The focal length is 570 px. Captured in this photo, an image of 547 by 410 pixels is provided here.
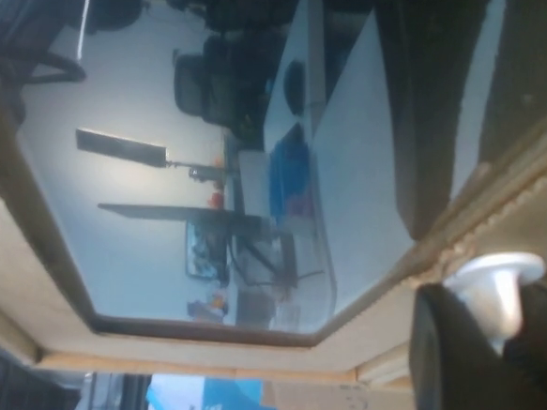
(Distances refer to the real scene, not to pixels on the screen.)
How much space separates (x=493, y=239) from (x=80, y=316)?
0.403ft

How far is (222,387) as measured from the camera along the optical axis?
4.189 ft

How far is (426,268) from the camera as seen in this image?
132mm

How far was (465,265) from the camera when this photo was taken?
0.12 metres

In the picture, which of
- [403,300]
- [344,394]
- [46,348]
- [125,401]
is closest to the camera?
[403,300]

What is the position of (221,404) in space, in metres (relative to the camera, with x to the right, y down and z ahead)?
(-0.115, 0.446, 1.255)

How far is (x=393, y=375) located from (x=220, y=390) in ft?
3.65

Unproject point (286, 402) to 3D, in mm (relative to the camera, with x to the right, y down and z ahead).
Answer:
(12, 178, 510)

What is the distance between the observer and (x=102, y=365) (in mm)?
224

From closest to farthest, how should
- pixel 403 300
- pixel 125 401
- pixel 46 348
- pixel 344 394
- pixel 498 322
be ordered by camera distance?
pixel 498 322
pixel 403 300
pixel 46 348
pixel 344 394
pixel 125 401

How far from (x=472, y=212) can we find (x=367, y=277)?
40 mm

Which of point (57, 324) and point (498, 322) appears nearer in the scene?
point (498, 322)

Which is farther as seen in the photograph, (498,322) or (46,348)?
(46,348)

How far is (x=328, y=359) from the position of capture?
0.731 feet

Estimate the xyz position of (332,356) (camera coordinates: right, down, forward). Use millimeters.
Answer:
(23, 58, 216)

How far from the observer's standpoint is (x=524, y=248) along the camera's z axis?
4.49 inches

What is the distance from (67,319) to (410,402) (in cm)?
43.1

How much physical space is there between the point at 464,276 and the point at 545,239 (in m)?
0.02

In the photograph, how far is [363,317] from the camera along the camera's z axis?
0.559ft

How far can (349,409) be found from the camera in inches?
19.97

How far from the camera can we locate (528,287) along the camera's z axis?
112mm

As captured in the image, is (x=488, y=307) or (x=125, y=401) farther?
(x=125, y=401)

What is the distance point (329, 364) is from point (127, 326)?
8.9cm
